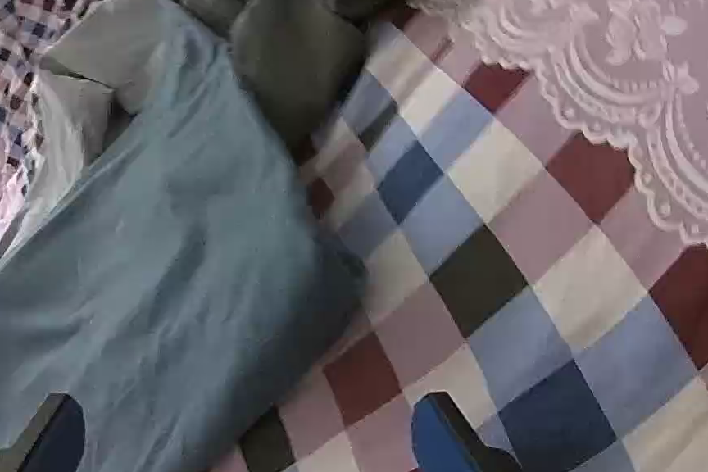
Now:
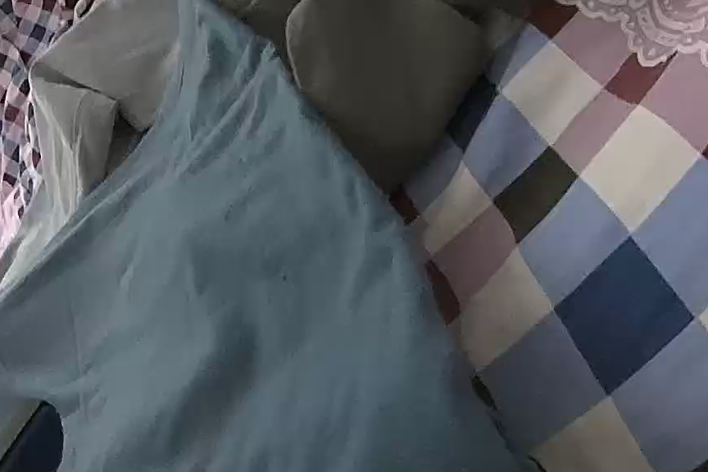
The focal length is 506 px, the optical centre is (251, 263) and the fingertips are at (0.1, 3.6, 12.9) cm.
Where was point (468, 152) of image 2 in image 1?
[346, 109]
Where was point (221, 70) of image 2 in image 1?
[193, 62]
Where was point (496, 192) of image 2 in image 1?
[359, 131]
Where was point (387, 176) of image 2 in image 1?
[290, 130]
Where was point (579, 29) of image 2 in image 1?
[419, 21]
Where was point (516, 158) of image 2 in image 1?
[371, 109]
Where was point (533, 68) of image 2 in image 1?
[388, 51]
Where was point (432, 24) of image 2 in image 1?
[328, 28]
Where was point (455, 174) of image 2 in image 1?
[335, 122]
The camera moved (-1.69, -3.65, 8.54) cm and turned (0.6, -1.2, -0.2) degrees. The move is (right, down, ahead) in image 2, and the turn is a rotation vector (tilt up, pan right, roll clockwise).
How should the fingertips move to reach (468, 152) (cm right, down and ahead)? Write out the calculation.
Match in image 1: (346, 109)
Lens distortion: too large to triangulate
Estimated depth ≈ 14.4 cm
Right of the camera ≈ 6.7 cm
Down from the camera ≈ -3.4 cm
From the fingertips = (right, down, depth) - fingertips = (6.7, -3.4, 14.4) - (0.1, 3.6, 12.9) = (6.6, -7.0, 1.5) cm
Would the fingertips close on that exact spot? no
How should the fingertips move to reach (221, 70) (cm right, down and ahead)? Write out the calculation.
Match in image 1: (193, 62)
Lens distortion: too large to triangulate
Estimated depth ≈ 23.0 cm
Right of the camera ≈ -1.4 cm
Down from the camera ≈ -9.3 cm
From the fingertips = (right, down, depth) - fingertips = (-1.4, -9.3, 23.0) - (0.1, 3.6, 12.9) = (-1.5, -12.9, 10.1) cm
Would the fingertips close on that exact spot? no
